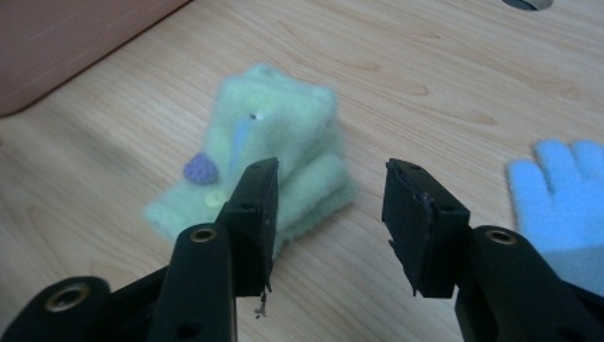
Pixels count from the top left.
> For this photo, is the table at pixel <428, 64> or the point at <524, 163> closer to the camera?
point at <524, 163>
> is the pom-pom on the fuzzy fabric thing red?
No, the pom-pom that stands out is purple.
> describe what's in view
A black two-jaw gripper is open over a light wood-grain tabletop. A fuzzy pale green fabric item with a purple pom-pom is behind the left jaw, and part of a light blue glove shows at the right edge. The edge of a brownish object is in the top left corner.
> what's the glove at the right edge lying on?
It's on the wood-grain tabletop.
